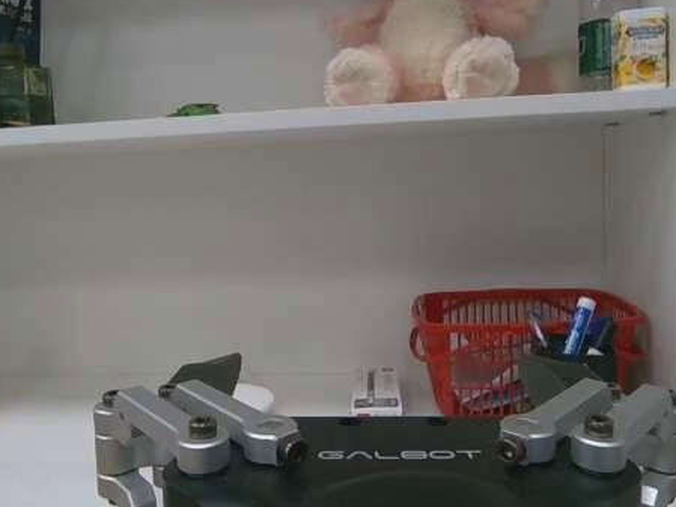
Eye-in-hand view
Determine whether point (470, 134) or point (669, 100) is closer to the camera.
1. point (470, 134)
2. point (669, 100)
2
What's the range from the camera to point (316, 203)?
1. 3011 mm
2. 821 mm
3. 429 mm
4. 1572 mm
2
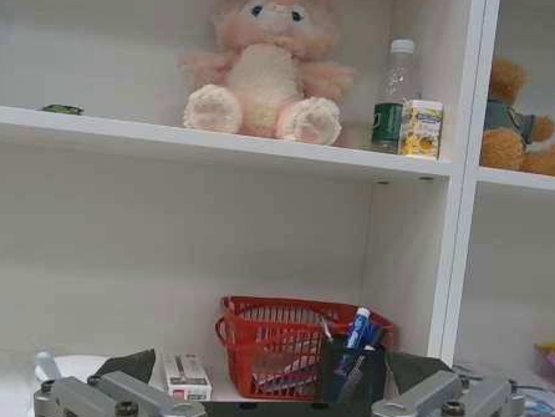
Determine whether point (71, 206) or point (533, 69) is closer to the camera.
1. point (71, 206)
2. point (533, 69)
1
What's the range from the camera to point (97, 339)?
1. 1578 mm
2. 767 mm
2
